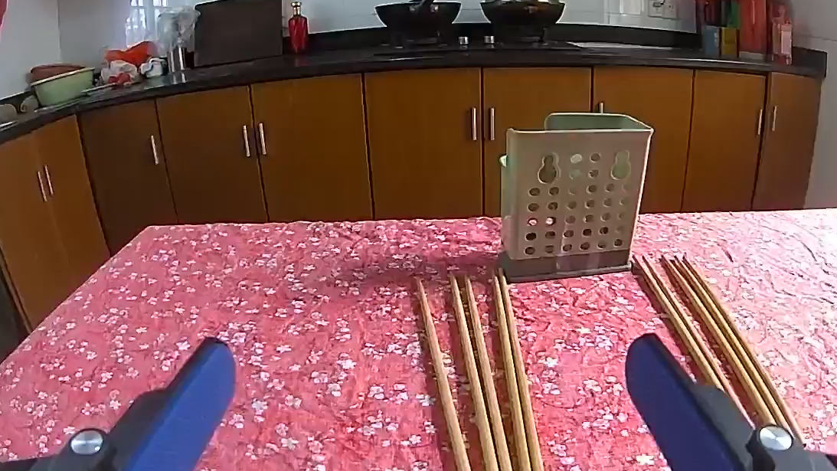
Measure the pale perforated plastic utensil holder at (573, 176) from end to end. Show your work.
Actual size ≈ 15.6 cm
Endpoints: (576, 113), (576, 275)
Apparent size = 275 - 113 = 162 px
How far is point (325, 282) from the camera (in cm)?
44.2
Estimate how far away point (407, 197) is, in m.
1.621
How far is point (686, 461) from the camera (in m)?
0.074
